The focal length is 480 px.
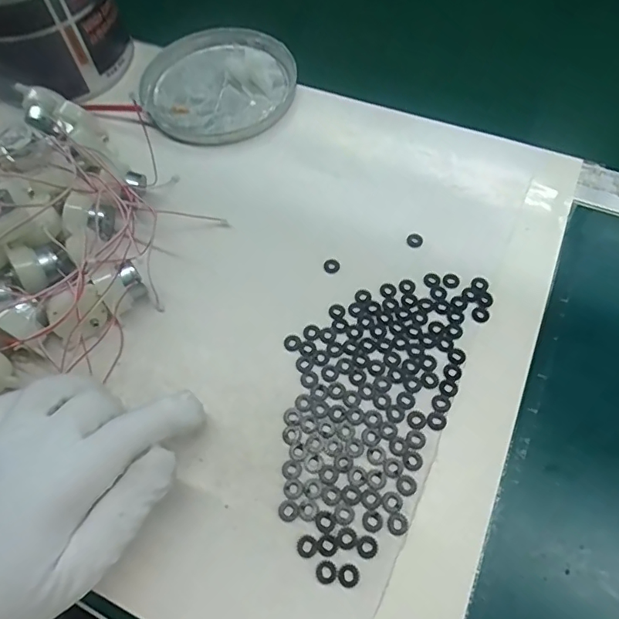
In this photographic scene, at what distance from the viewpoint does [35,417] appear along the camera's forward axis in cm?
23.5

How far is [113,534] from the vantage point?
8.62 inches

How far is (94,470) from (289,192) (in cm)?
22.7

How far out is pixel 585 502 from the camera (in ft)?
0.815

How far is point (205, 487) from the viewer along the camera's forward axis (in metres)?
0.259

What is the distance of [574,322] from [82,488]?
0.947 ft

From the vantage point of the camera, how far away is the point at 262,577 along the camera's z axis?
0.776 feet

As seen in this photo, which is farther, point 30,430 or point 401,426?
point 401,426

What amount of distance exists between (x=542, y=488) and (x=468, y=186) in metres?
0.208

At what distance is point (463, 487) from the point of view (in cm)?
25.3

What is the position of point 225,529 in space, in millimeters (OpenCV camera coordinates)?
(-43, 113, 246)

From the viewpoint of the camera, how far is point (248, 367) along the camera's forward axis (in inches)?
11.62

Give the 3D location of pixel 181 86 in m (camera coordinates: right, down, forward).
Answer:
(-0.112, -0.196, 0.421)

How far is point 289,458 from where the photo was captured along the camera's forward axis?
0.264 m

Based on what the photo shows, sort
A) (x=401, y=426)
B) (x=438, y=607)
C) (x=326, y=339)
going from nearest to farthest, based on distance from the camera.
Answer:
(x=438, y=607) → (x=401, y=426) → (x=326, y=339)

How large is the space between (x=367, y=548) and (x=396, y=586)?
22 mm

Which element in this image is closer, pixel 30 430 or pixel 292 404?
pixel 30 430

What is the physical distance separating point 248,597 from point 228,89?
1.233 feet

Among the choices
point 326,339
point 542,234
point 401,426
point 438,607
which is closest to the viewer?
point 438,607

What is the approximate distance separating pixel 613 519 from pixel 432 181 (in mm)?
235

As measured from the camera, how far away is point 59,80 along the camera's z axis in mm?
394

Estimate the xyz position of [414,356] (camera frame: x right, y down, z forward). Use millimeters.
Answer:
(63, 28, 289)

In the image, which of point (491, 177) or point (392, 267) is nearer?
point (392, 267)
